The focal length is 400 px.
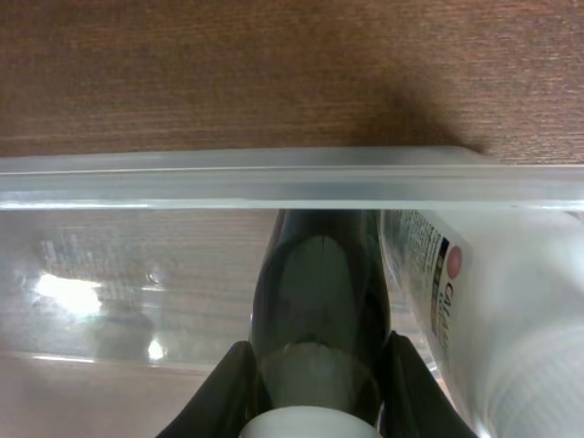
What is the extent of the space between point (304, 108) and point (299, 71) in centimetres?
1.4

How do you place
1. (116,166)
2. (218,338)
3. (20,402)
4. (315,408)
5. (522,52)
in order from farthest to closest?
(20,402)
(218,338)
(116,166)
(522,52)
(315,408)

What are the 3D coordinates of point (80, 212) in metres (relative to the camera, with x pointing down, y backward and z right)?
(-0.003, -0.195, -0.103)

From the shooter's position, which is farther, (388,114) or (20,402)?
(20,402)

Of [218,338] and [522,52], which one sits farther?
[218,338]

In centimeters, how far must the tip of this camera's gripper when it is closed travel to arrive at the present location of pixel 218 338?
11.9

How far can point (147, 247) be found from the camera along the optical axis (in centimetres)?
19.4

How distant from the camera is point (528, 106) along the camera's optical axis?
0.144m

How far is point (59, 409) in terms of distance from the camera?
24.4 cm

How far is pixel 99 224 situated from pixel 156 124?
0.060 m

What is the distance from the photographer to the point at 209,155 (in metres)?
0.172

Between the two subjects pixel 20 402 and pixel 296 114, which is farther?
pixel 20 402

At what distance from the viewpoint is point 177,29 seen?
0.158m

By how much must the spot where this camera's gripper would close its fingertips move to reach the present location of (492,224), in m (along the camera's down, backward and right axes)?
(-0.033, -0.001, 0.048)

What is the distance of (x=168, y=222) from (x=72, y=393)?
0.136m

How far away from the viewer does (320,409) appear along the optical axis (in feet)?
0.222

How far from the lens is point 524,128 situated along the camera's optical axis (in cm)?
14.6

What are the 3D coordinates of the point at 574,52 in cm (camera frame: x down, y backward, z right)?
(-5.9, -13.6, 10.0)

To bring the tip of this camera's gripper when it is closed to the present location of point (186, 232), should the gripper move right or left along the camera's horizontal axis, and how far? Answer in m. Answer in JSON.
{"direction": "left", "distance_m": 0.051}

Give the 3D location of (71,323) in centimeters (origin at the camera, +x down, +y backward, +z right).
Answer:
(5.7, -21.9, -12.2)

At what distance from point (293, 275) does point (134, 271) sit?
0.449 ft

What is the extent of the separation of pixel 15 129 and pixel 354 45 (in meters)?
0.160

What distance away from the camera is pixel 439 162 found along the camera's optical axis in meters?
0.144

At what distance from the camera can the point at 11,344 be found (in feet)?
0.765

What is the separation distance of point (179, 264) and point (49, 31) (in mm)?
116

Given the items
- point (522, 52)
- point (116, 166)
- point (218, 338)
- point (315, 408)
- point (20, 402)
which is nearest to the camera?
point (315, 408)

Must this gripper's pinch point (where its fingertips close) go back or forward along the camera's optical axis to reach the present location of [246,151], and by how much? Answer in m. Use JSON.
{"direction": "forward", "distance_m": 0.074}
